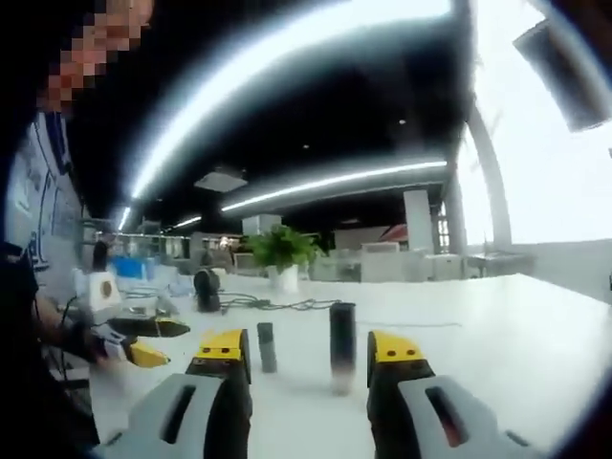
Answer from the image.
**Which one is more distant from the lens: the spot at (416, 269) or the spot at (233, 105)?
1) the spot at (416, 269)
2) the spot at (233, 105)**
2

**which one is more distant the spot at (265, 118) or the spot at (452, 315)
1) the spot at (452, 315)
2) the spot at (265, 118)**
2

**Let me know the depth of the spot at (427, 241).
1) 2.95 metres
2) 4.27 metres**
2

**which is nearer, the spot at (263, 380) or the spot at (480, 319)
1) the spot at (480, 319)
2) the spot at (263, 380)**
2

